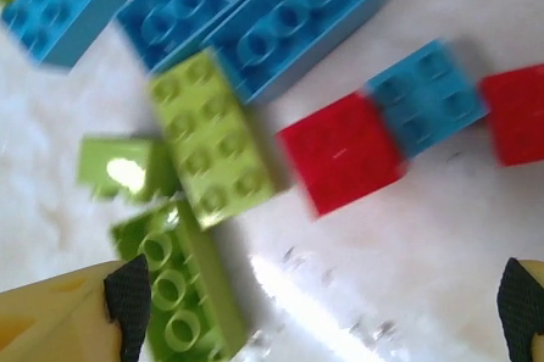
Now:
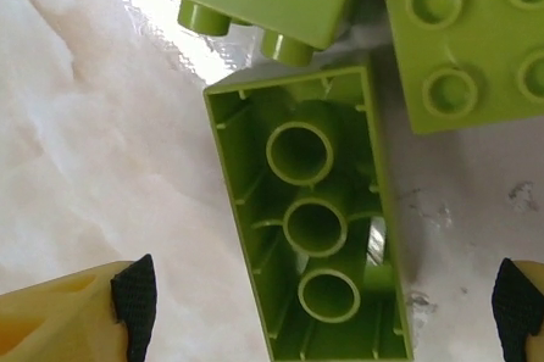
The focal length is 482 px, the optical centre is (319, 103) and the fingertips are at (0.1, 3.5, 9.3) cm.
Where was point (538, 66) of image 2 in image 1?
[241, 181]
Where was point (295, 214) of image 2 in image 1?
[158, 286]
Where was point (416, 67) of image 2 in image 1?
[193, 194]
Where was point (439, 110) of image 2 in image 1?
[208, 212]
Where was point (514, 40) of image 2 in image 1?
[228, 172]
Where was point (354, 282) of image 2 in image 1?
[193, 323]
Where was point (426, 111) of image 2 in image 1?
[203, 213]
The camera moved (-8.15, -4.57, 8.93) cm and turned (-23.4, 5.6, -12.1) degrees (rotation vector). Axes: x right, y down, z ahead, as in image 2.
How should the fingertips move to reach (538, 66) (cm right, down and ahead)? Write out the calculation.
Same point in image 1: (241, 181)
Lens distortion: small
Without the rotation = (241, 181) rotated by (23.4, -5.6, 12.1) degrees = (195, -43)
Disparity in x = 195 − 538 = -343 px
Pixels from centre = 195 − 319 = -124 px
Depth = (focal length × move right − pixels from centre × move ahead) / disparity = (482 × (-8.15) − (-124) × 8.93) / (-343) = (-3928.3 − (-1107.32)) / (-343) = -2820.98 / (-343) = 8.2 cm
Right of the camera = (x − centre x) × depth / focal length = (538 − 319) × 8.2 / 482 = 3.7 cm
Down from the camera = (y − centre y) × depth / focal length = (66 − 103) × 8.2 / 482 = -0.6 cm
From the fingertips = (right, down, depth) − fingertips = (3.7, -0.6, 8.2) − (0.1, 3.5, 9.3) = (3.6, -4.1, -1.1) cm
Would the fingertips close on that exact spot? no
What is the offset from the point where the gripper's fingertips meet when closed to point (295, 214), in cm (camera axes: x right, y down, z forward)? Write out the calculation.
Same point in image 1: (158, 286)
Lens distortion: small
Without the rotation = (158, 286) rotated by (23.4, -5.6, 12.1) degrees = (99, 44)
Disparity in x = 99 − 295 = -196 px
Pixels from centre = 99 − 319 = -220 px
Depth = (focal length × move right − pixels from centre × move ahead) / disparity = (482 × (-8.15) − (-220) × 8.93) / (-196) = (-3928.3 − (-1964.6)) / (-196) = -1963.7 / (-196) = 10.0 cm
Right of the camera = (x − centre x) × depth / focal length = (295 − 319) × 10.0 / 482 = -0.5 cm
Down from the camera = (y − centre y) × depth / focal length = (214 − 103) × 10.0 / 482 = 2.3 cm
From the fingertips = (right, down, depth) − fingertips = (-0.5, 2.3, 10.0) − (0.1, 3.5, 9.3) = (-0.6, -1.2, 0.7) cm
Would the fingertips close on that exact spot? maybe
